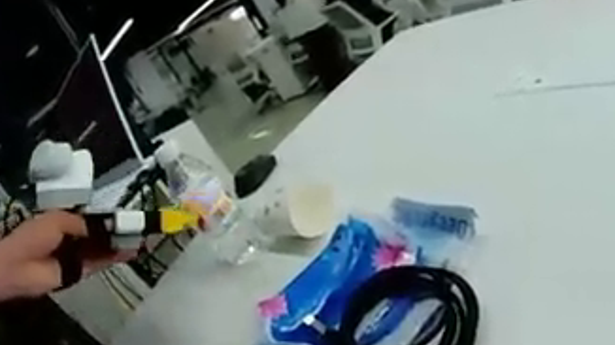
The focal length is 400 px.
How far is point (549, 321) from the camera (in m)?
0.241
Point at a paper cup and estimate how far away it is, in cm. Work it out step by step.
Position in the image: (302, 212)
Opposite edges: (263, 212), (334, 212)
Apparent span = 334 - 263 = 71 px
Physical span ≈ 8.4 cm
Distance = focal length × physical span / apparent span = 400 × 8.4 / 71 = 47.3 cm
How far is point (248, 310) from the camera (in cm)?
41.3
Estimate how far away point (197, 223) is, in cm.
41.5
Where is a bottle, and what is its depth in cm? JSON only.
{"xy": [193, 183], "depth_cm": 42.9}
